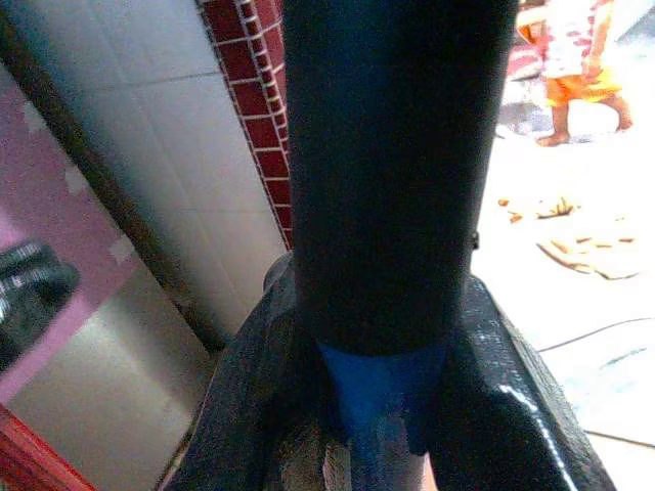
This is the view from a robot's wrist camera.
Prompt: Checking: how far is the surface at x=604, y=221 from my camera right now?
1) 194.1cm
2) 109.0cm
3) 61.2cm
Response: 2)

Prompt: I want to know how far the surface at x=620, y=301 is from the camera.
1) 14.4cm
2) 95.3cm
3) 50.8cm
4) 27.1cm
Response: 2)

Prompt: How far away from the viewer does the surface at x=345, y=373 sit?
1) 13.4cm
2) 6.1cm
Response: 2)

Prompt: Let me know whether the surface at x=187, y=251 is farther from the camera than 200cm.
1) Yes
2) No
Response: 2)

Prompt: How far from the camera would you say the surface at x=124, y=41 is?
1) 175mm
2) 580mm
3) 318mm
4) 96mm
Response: 2)

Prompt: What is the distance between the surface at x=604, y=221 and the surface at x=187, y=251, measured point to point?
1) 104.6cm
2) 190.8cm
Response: 1)

